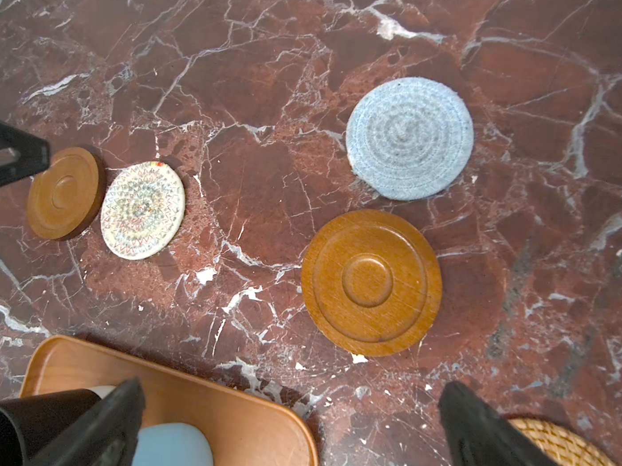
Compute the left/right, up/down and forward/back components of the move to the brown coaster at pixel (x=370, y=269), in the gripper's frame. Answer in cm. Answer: Right: 7.2 centimeters, down: 5.6 centimeters, forward: 14.3 centimeters.
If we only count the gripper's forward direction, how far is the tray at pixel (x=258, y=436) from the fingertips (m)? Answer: ~0.083 meters.
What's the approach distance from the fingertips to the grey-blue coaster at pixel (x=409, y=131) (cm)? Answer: ~20.9 centimeters.
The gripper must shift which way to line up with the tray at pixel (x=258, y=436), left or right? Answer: Left.
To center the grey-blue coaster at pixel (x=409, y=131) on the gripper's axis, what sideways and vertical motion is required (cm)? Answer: Right: 11.2 centimeters, up: 3.6 centimeters.
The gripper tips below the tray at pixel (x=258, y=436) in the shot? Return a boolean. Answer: False.
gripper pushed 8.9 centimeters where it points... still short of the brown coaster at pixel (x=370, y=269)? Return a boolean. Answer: True
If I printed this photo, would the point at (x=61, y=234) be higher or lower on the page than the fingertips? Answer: Higher.
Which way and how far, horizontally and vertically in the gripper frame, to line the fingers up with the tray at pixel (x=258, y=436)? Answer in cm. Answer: Left: 2.1 centimeters, down: 16.7 centimeters.
